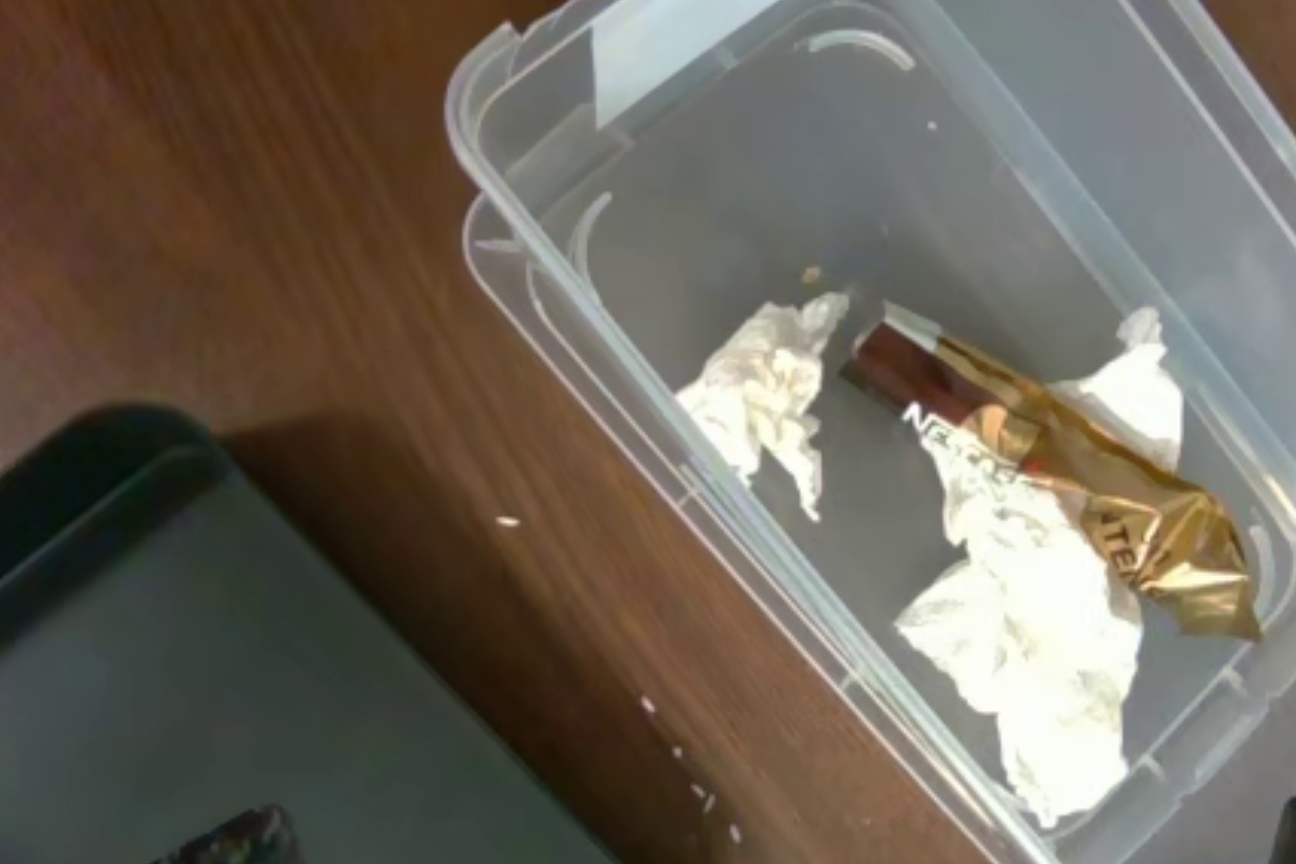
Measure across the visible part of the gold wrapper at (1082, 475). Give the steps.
True span ≈ 15.6 cm
Edge pixels: (881, 323), (1252, 604)
Span in the image = √((1252 − 881)² + (604 − 323)²) = 465 px
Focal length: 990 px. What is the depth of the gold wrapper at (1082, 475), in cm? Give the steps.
Distance = focal length × true span ÷ span in the image = 990 × 15.6 ÷ 465 = 33.2 cm
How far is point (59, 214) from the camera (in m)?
0.301
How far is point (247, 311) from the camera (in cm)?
31.2
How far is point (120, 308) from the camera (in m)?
0.304
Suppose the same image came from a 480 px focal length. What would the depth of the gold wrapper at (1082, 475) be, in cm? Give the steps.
Distance = focal length × true span ÷ span in the image = 480 × 15.6 ÷ 465 = 16.1 cm
